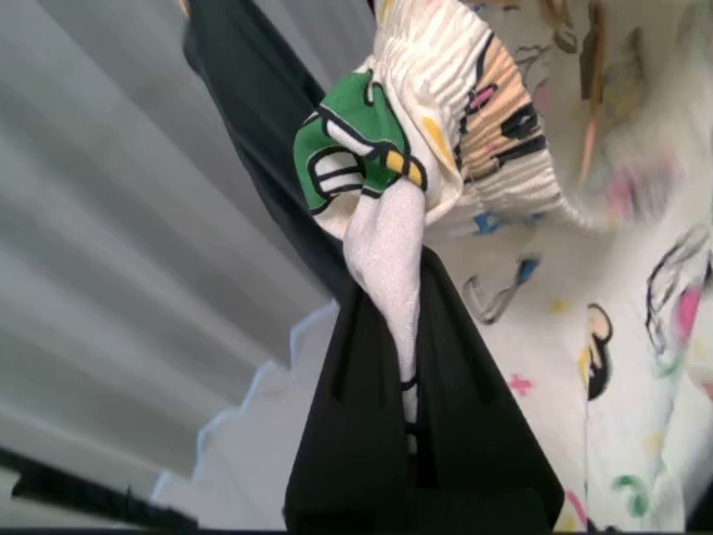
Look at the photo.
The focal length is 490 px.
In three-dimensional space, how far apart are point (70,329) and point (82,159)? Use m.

About 0.388m apart.

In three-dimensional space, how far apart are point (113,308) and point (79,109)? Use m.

About 0.454m apart.

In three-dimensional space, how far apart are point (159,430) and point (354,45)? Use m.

About 1.172m apart.

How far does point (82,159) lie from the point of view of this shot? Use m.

The camera is 0.986m from point (82,159).

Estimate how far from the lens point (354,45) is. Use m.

About 1.254m.

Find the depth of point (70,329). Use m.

1.089m from the camera.

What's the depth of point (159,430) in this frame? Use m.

I'd say 1.339m.

